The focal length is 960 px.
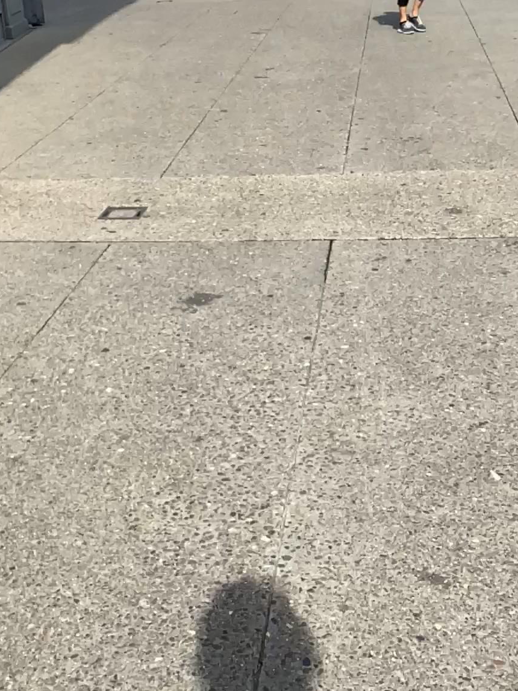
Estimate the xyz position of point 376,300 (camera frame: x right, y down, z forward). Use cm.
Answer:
(47, -18, 392)

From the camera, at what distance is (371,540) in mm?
2465

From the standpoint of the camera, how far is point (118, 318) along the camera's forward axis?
3.83m

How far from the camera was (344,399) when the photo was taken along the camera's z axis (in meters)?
3.15

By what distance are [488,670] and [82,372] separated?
1.85 meters

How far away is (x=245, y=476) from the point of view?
9.01 feet

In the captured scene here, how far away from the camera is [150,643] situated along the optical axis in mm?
2122

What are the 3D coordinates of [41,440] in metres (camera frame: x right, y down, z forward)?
(-0.67, 0.29, 2.96)

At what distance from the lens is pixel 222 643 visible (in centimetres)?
212

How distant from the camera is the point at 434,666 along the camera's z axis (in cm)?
205

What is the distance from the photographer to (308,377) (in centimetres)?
331

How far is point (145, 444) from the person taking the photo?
2.92m

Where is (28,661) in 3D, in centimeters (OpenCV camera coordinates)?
(-51, 69, 207)
